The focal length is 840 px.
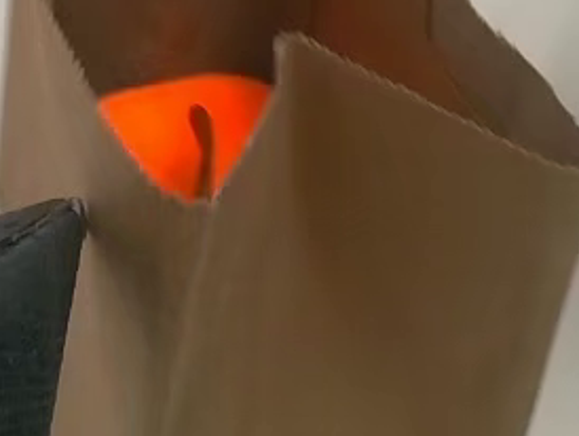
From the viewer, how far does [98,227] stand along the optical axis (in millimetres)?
104

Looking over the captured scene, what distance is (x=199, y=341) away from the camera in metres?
0.10

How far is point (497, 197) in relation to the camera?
0.374ft

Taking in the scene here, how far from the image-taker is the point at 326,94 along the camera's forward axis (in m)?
0.10

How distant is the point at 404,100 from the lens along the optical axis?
4.17 inches

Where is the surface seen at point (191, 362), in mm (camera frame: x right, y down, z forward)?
(-11, 17, 101)

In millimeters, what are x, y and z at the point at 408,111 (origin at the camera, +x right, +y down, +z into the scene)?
(15, -14, 107)

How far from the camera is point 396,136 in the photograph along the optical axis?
10.8 cm

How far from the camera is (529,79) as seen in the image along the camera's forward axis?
0.483ft

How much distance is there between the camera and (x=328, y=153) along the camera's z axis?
0.11 meters

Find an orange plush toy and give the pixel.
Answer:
(182, 125)
